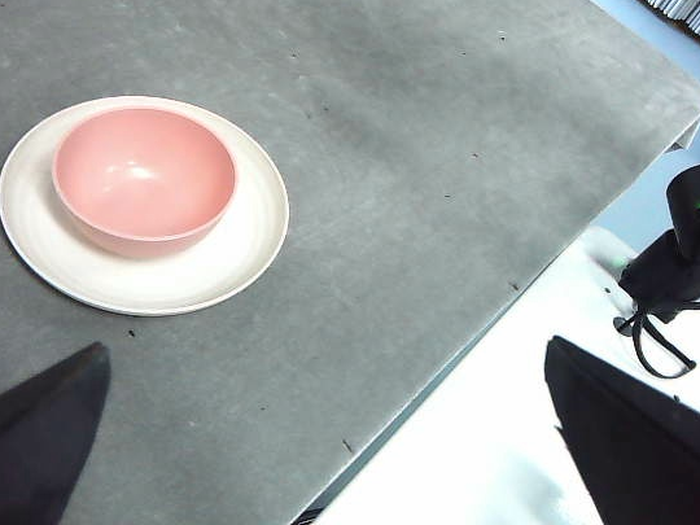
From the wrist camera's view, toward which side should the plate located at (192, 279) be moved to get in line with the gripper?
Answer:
right
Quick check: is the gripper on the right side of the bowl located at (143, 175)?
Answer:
yes
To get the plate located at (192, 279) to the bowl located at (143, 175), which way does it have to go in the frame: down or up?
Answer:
up
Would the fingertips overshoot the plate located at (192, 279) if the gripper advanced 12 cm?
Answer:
no
